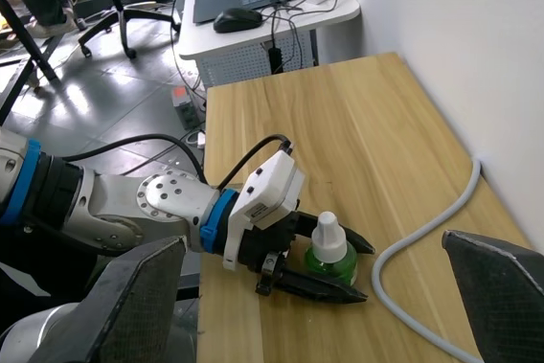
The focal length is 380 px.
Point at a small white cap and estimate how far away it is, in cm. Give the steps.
Location: (329, 245)
Opposite edges: (326, 211), (331, 262)
Apparent size = √((331 − 326)² + (262 − 211)²) = 51 px
Physical size ≈ 4.3 cm
Depth = focal length × physical size ÷ apparent size = 380 × 4.3 ÷ 51 = 32.0 cm
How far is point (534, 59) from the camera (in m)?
0.293
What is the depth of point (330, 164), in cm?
42.8
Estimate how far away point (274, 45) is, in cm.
82.4
